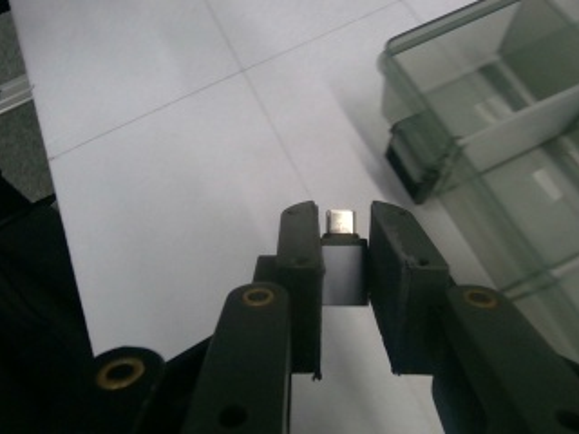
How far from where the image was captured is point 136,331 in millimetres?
164

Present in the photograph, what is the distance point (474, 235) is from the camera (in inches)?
5.46

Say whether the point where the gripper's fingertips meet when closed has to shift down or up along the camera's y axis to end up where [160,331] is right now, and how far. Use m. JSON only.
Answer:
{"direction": "down", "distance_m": 0.040}

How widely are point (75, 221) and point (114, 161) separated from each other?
3.3 cm

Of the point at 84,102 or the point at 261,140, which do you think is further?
the point at 84,102

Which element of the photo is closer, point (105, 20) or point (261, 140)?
point (261, 140)

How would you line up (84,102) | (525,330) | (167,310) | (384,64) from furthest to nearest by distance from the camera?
1. (84,102)
2. (167,310)
3. (384,64)
4. (525,330)

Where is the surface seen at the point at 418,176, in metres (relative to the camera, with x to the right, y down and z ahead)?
(0.047, -0.015, 0.141)

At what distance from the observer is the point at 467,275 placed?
0.493 feet

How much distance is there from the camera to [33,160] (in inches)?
39.71

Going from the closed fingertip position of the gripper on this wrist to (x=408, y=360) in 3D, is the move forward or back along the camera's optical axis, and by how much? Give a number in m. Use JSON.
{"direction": "back", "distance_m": 0.039}

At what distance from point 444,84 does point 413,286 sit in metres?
0.143

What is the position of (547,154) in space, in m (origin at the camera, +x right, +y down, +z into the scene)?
(0.110, -0.027, 0.161)

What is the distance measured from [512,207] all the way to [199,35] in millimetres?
178

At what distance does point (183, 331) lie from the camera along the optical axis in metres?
0.161

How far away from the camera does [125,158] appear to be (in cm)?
19.4

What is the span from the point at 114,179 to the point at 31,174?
3.205ft

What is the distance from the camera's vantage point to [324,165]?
0.177m

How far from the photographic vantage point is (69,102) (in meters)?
0.211

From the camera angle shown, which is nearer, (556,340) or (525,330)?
(525,330)

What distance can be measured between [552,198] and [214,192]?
14.4cm

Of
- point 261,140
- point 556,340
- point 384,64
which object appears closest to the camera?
point 556,340

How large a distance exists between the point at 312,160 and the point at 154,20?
0.128m

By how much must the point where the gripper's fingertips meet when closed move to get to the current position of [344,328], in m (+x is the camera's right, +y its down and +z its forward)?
(0.008, 0.037, 0.040)

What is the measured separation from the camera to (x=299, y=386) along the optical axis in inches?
5.81

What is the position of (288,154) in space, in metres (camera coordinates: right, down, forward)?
(0.000, -0.029, 0.181)

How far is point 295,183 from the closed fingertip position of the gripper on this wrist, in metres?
0.068
